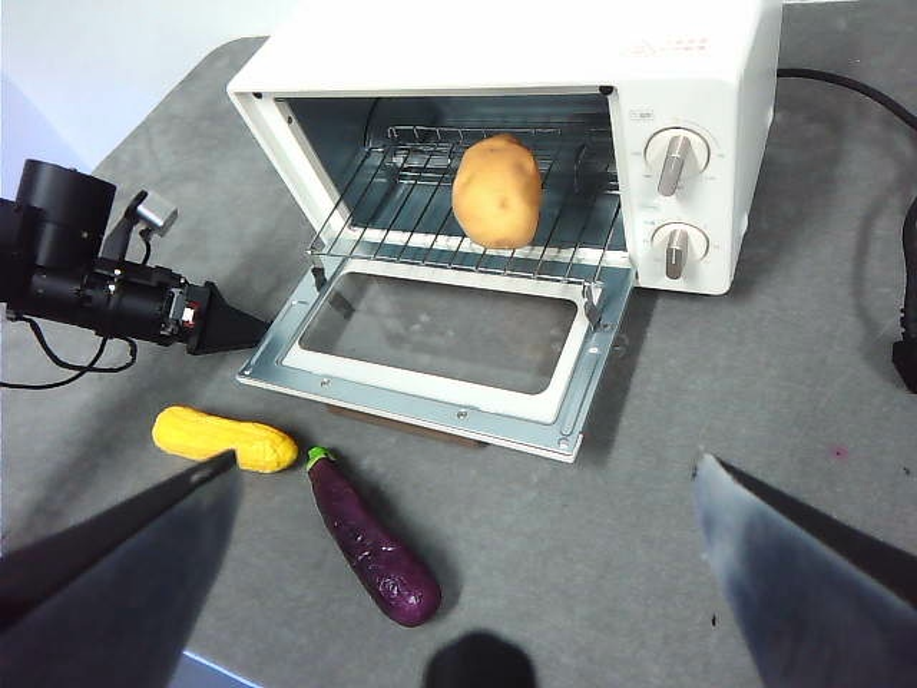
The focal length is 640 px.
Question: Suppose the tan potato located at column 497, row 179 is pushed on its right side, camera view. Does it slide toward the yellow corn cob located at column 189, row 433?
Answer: Yes.

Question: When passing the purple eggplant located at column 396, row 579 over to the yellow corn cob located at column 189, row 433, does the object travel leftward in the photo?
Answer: Yes.

